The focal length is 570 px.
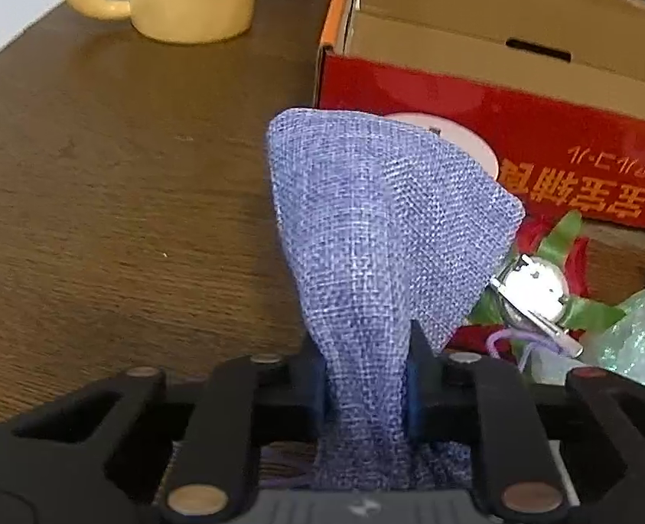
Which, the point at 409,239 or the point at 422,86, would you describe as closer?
the point at 409,239

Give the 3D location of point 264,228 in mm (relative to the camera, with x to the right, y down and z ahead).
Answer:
(-25, -14, 248)

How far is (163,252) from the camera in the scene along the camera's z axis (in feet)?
0.76

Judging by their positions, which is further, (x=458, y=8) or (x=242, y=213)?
(x=458, y=8)

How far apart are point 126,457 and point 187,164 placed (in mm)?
213

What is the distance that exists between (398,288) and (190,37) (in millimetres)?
292

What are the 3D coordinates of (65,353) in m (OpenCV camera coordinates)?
(-0.093, 0.035, 0.190)

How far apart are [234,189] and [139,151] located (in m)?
0.06

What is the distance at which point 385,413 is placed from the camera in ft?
0.39

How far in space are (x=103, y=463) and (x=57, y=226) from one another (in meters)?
0.19

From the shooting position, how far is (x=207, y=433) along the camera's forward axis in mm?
78

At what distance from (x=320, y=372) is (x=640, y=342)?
10.0 centimetres

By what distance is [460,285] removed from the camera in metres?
0.16

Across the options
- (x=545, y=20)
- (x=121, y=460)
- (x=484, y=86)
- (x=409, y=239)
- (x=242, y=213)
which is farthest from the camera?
(x=545, y=20)

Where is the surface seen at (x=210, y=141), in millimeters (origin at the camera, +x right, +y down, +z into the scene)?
(-59, -61, 287)

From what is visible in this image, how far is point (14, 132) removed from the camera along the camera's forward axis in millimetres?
274

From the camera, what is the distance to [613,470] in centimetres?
6.8

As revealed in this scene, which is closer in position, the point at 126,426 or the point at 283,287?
the point at 126,426

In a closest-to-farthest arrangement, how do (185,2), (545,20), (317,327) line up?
(317,327) < (185,2) < (545,20)

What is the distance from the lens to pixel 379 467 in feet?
0.39

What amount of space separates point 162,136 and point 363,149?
163 millimetres

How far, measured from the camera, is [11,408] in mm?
172

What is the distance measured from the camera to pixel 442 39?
1.348 feet
